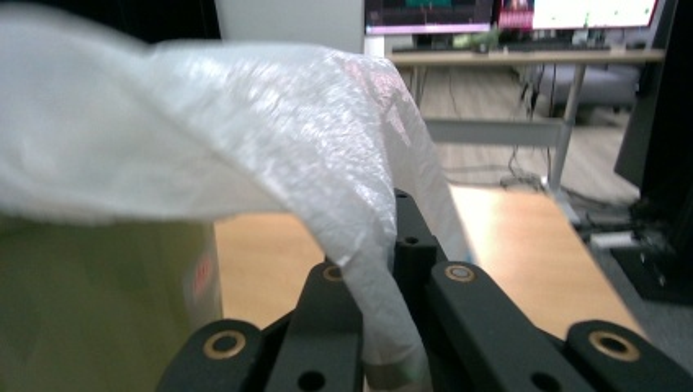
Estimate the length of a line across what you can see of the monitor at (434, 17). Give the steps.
Real size ≈ 58.8 cm
Edges: (365, 17), (491, 17)
Size in the image = 491 − 365 = 126 px
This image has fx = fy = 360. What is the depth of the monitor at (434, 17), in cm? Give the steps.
Distance = focal length × real size / size in the image = 360 × 58.8 / 126 = 168.0 cm
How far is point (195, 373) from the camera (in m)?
0.049
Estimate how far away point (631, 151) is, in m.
1.681
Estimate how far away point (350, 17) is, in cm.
167.2
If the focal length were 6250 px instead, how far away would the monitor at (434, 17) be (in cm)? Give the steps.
Distance = focal length × real size / size in the image = 6250 × 58.8 / 126 = 2916.7 cm
